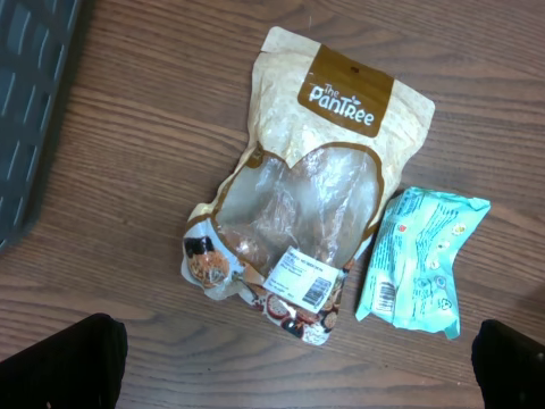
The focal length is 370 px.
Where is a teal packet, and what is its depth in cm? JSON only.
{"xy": [433, 219], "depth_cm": 28.5}
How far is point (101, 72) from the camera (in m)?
0.299
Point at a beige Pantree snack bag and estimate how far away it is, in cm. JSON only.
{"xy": [276, 239], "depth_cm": 27.6}
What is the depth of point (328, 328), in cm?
29.8
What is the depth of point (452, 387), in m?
0.320
